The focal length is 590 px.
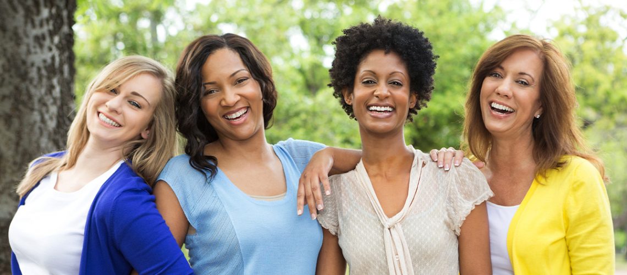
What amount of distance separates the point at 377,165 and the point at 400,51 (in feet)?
1.89

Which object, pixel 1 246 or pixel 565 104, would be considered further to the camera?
pixel 1 246

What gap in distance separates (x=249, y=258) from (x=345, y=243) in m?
0.46

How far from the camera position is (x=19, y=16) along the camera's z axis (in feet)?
12.1

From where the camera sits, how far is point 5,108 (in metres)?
3.68

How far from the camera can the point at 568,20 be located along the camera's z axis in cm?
1602

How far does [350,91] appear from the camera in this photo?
9.78 feet

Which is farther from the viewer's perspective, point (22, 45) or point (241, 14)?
point (241, 14)

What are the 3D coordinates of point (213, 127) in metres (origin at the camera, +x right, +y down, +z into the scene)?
(-0.53, -0.05, 3.07)

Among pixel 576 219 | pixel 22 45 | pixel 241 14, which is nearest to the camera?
pixel 576 219

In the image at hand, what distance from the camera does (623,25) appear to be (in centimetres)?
1478

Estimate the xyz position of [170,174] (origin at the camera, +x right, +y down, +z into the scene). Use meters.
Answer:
(-0.67, 0.17, 2.75)

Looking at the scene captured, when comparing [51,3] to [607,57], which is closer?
[51,3]

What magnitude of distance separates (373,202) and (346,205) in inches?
5.5

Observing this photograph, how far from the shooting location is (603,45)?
1562cm

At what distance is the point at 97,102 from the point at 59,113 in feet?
3.83

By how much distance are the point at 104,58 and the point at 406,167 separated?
13046 millimetres

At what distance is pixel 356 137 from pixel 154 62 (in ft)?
31.8

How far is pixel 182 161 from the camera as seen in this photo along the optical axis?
284 cm

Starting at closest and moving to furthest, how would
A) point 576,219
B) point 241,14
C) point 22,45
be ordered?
point 576,219
point 22,45
point 241,14

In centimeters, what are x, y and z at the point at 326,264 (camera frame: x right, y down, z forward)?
(6, 62, 285)

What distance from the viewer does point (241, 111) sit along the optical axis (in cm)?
287

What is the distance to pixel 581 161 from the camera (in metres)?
2.83
